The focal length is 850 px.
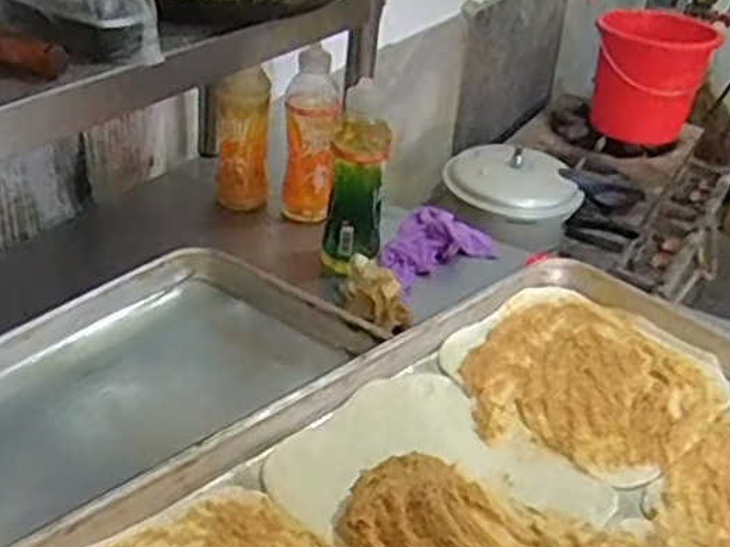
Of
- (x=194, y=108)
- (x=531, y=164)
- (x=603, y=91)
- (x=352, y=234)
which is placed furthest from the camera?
(x=603, y=91)

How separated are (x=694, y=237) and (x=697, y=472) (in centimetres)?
194.5

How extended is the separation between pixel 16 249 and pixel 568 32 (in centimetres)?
217.5

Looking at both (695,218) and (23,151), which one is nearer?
(23,151)

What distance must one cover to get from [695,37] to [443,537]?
7.259ft

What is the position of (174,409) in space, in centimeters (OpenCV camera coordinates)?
(-15.1, 10.8, 67.3)

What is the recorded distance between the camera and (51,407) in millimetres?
649

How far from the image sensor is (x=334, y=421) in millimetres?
607

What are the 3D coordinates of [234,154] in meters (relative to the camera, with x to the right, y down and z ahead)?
(-0.168, -0.154, 1.097)

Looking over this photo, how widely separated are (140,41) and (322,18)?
35.4 centimetres

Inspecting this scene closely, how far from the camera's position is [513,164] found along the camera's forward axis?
177.3 centimetres

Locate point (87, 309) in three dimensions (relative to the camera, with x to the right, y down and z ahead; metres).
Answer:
(-0.235, 0.031, 0.717)

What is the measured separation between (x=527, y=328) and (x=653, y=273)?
1.612 meters

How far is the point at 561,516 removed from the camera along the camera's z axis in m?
0.557

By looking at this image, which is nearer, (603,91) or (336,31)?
(336,31)

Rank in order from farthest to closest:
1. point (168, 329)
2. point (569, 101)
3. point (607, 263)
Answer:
point (569, 101) > point (607, 263) > point (168, 329)

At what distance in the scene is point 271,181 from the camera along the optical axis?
1117 mm

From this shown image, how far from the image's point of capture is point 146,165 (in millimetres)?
1231

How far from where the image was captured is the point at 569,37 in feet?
9.131

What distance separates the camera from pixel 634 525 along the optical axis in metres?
0.559

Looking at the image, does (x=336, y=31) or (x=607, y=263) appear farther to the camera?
(x=607, y=263)

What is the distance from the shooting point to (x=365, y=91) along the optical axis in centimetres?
94.7

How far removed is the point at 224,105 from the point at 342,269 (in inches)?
10.22
